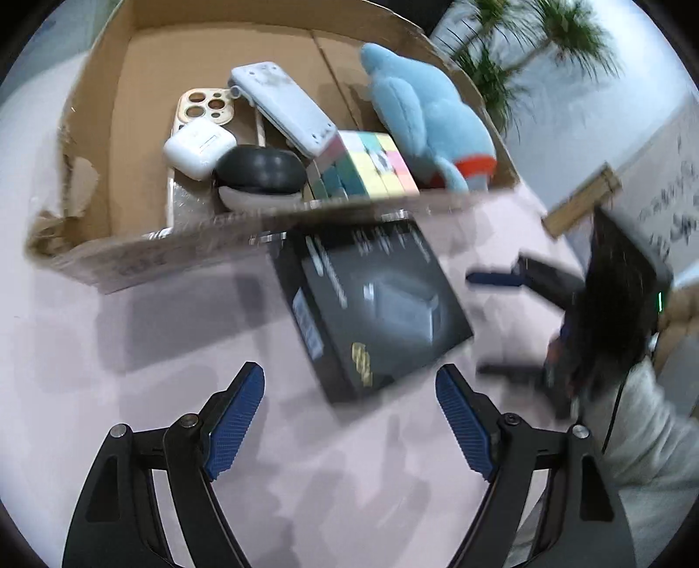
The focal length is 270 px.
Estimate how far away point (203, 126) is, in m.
0.13
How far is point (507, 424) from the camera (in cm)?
6.5
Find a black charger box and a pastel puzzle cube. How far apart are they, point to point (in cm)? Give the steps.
Black charger box: at (372, 300), depth ≈ 14.3 cm
Pastel puzzle cube: at (358, 164), depth ≈ 16.1 cm
Offset in the image plane ≈ 8.7 cm
Depth offset = 16.1 - 14.3 = 1.8 cm
Total distance = √(offset in the image plane² + depth offset²) = √(8.7² + 1.8²) = 8.9 cm
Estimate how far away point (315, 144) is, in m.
0.18
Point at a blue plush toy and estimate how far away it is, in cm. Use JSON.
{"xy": [445, 144], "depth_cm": 20.0}
